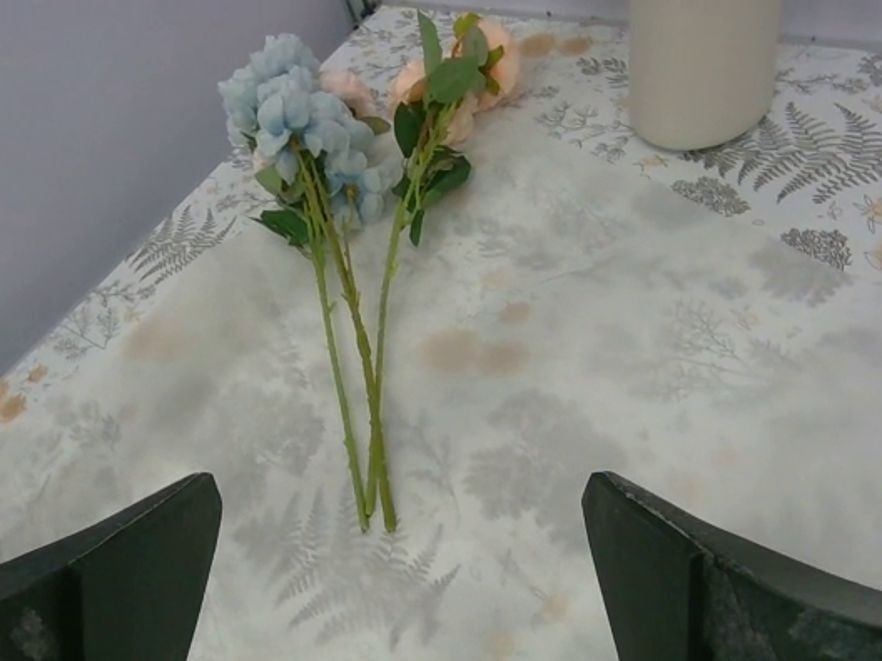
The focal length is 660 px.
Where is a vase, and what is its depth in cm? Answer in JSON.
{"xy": [704, 54], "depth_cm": 41.7}
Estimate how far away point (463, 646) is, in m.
0.348
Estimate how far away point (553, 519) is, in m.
0.368
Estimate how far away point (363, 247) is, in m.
0.539
